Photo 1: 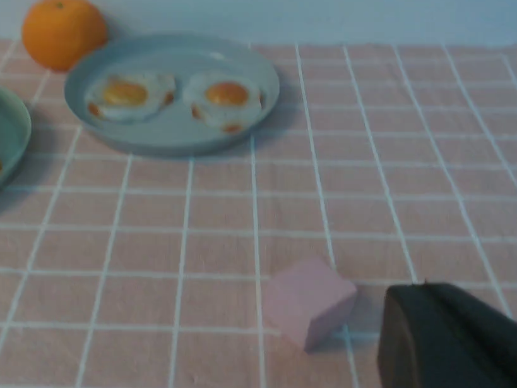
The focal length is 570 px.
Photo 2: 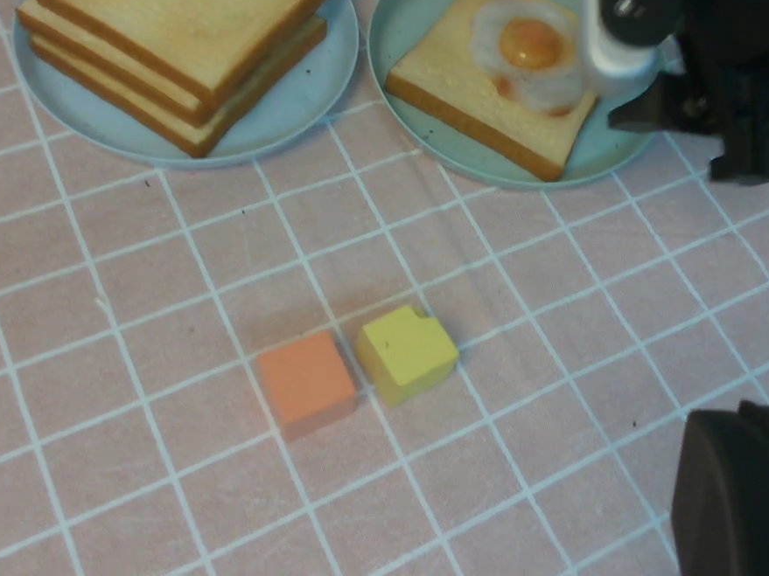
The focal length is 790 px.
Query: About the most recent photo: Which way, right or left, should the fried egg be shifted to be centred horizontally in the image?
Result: Left.
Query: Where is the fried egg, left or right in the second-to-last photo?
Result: Left.
